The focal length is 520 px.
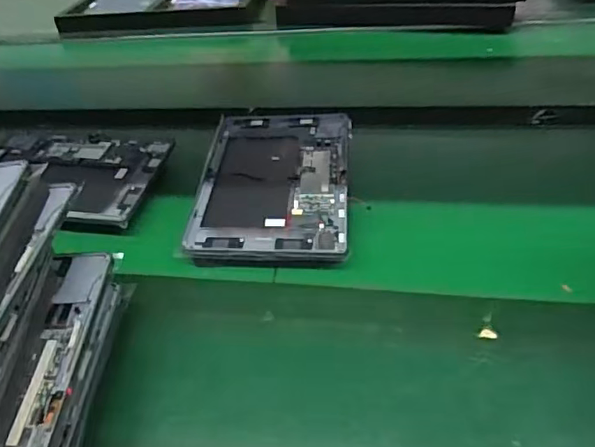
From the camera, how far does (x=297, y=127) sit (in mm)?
672

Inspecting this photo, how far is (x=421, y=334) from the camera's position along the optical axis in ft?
1.477

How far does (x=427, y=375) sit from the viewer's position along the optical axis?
16.75 inches

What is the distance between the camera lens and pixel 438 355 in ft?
1.437

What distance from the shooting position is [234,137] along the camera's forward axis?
663 mm

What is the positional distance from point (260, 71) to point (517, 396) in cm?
83.5

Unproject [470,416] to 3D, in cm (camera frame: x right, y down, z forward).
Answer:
(12.5, 14.0, 40.4)

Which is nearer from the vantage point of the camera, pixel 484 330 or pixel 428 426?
pixel 428 426

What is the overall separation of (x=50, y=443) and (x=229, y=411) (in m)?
0.132

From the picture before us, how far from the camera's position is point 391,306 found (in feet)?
1.545

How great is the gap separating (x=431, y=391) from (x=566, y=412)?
0.095 meters

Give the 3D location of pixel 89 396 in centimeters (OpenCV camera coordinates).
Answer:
(-15.0, 12.3, 37.0)

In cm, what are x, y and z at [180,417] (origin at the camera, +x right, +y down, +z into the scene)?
(-8.8, 14.5, 39.3)

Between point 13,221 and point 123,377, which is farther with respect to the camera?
point 123,377

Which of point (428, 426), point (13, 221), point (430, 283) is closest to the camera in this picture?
point (13, 221)

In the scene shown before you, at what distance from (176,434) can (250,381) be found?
0.068 m

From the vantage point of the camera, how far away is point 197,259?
508 millimetres

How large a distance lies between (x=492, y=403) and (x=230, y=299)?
8.90 inches

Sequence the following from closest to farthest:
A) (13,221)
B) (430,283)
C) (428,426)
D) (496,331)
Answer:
1. (13,221)
2. (428,426)
3. (496,331)
4. (430,283)

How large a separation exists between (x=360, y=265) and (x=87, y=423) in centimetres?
30.0

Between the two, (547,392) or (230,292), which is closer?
(547,392)

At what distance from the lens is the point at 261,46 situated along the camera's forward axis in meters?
1.049

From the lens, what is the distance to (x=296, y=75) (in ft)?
3.538
